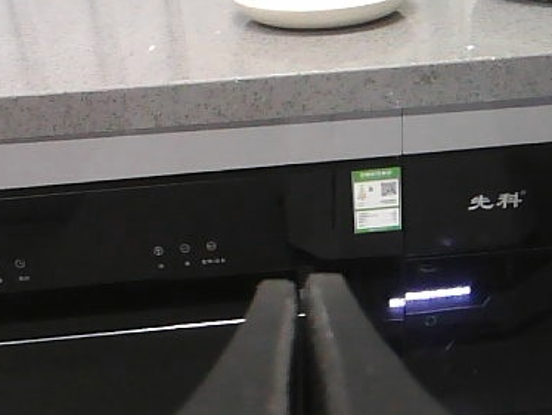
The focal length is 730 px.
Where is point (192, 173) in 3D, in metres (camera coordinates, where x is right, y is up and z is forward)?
(-0.074, 0.030, 0.652)

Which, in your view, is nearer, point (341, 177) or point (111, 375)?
point (341, 177)

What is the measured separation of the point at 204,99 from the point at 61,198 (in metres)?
0.160

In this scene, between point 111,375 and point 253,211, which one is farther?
point 111,375

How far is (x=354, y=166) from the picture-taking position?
65.4cm

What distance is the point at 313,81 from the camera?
0.606 m

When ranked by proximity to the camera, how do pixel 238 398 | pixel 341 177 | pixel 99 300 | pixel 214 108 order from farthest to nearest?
pixel 99 300 → pixel 341 177 → pixel 214 108 → pixel 238 398

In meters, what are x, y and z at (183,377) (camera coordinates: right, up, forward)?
(-0.091, -0.167, 0.745)

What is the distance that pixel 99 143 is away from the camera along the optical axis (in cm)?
63.4

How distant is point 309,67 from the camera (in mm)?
617

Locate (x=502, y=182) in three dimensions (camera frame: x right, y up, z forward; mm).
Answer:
(208, 23, 666)

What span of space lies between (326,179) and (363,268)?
0.102 metres

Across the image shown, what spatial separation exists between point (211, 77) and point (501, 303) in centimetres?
36.4

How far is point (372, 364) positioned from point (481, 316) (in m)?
0.680

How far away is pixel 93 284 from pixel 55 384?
0.116 meters

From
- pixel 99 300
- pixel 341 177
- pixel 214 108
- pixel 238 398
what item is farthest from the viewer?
pixel 99 300

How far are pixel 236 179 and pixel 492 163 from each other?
23.2 centimetres

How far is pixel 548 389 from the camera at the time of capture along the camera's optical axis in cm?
78.2

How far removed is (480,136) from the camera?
2.108 ft

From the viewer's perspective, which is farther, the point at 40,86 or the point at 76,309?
the point at 76,309

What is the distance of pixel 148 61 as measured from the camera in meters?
0.666

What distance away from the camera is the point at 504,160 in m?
0.656

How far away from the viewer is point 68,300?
0.708 meters
